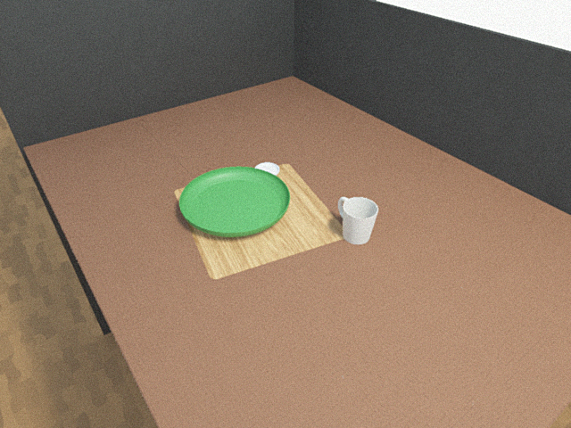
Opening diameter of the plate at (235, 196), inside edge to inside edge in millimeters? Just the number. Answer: 259
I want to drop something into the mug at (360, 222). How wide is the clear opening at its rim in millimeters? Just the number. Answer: 72
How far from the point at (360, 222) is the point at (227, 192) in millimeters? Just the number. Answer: 361
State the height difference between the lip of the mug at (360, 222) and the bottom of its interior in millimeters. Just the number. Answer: 76
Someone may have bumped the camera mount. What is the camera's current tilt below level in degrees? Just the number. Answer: 39
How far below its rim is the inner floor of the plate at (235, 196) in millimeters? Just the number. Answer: 28
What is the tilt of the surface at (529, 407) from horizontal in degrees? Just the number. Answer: 0
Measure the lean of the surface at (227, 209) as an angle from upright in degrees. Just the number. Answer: 90
